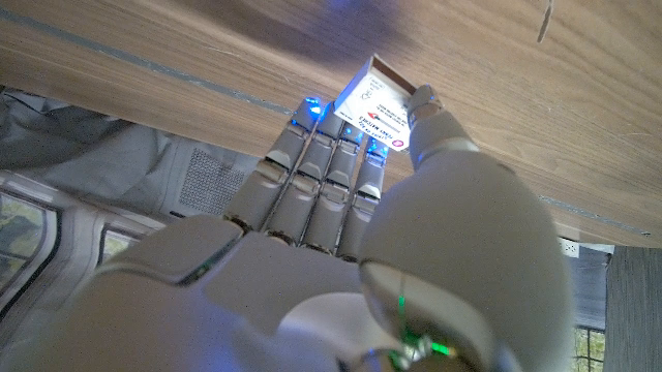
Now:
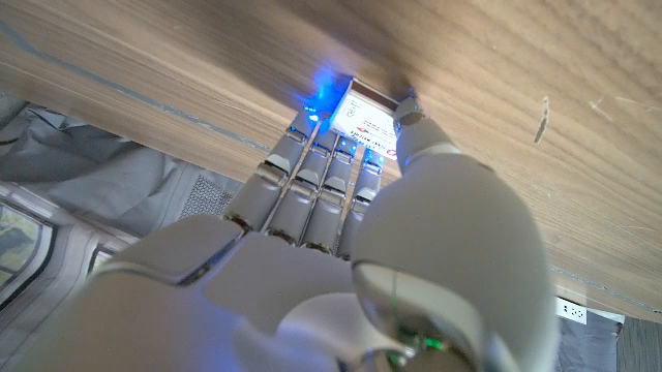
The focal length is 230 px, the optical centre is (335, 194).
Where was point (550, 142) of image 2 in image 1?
[553, 38]
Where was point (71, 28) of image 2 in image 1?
out of view
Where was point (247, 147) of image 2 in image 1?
[242, 104]
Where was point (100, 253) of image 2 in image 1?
[109, 232]
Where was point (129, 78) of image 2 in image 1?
[110, 31]
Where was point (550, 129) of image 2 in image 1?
[554, 21]
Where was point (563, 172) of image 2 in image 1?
[564, 76]
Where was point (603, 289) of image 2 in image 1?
[596, 217]
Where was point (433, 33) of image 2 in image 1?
out of view
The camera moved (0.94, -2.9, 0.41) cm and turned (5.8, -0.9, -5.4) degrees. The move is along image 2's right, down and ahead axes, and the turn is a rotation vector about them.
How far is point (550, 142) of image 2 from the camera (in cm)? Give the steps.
Same point in image 1: (553, 38)
Lens distortion: small, but non-square pixels can throw off triangulation
Estimated depth: about 13.4 cm
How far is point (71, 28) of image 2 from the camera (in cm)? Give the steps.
Same point in image 1: out of view, so can't triangulate
Estimated depth: about 16.9 cm
